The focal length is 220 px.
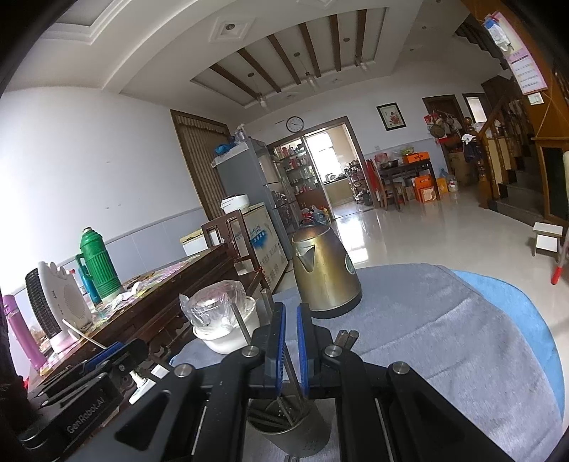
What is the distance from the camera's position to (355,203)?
4.660 m

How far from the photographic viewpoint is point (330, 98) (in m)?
3.576

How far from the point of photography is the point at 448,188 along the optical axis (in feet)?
10.659

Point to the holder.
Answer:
[290, 426]

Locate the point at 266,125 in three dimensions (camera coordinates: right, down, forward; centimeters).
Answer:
(-46.1, -264.2, 405.6)

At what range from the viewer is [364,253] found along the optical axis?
7.473ft

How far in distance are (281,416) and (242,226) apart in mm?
1498

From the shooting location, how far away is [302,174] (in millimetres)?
4339

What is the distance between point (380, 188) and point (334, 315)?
3975 mm

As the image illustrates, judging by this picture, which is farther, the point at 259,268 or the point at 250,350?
the point at 259,268

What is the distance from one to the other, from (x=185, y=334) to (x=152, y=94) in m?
2.628

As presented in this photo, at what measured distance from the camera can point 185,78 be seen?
1.723m

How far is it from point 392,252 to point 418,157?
222.7 cm

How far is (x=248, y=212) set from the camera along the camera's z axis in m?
2.146

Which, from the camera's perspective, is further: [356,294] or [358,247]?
[358,247]

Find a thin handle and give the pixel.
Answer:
(290, 370)

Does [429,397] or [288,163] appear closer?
[429,397]

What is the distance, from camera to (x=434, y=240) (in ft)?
6.177

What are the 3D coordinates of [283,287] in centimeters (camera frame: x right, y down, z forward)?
(-4.6, 37.2, 222.8)
